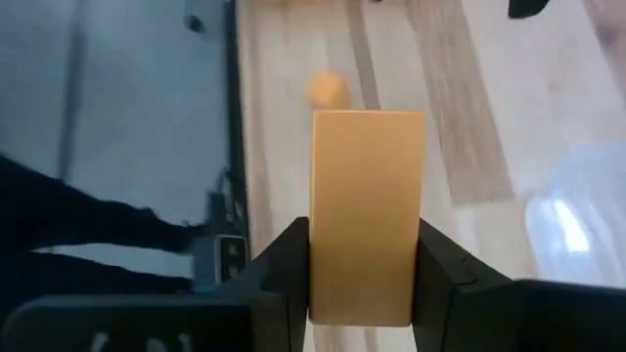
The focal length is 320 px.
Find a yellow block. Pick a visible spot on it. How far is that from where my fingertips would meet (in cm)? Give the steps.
Where the fingertips would meet: pixel (346, 232), depth: about 10.9 cm
Yellow block: pixel (366, 211), depth: about 9.1 cm
Forward = object depth - fingertip depth = 9.1 - 10.9 = -1.8 cm
Right of the fingertips: about 0.4 cm
Down from the fingertips: about -0.9 cm
Distance = sqrt(forward^2 + right^2 + down^2) = sqrt((-1.8)^2 + 0.4^2 + (-0.9)^2) = 2.1 cm
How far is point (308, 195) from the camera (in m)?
0.305
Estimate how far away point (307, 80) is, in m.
0.330
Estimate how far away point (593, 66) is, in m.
0.250
